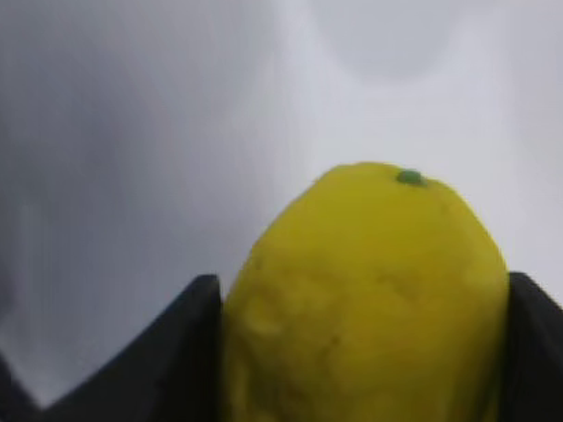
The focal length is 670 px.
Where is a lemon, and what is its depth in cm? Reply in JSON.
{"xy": [366, 314], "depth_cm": 9.5}
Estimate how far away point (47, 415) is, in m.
0.076
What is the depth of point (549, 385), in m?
0.087
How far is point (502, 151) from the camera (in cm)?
20.6
